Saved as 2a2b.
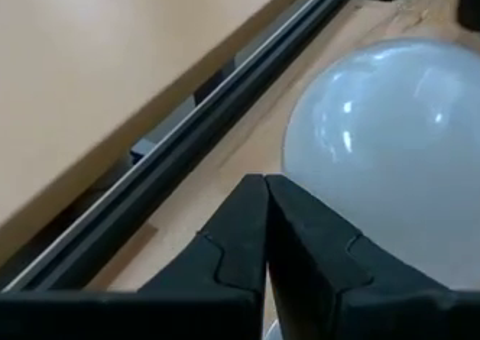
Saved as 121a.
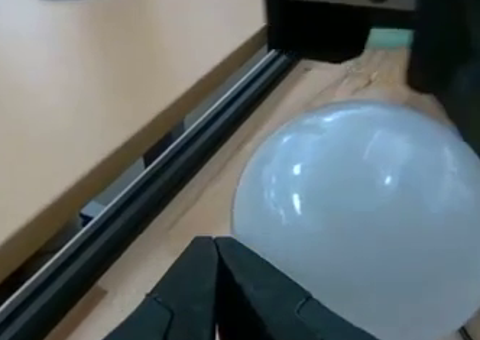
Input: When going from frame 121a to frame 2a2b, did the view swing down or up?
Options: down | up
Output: down
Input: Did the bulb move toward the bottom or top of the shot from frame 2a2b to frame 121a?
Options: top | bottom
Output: bottom
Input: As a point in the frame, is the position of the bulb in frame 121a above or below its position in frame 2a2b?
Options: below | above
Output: below
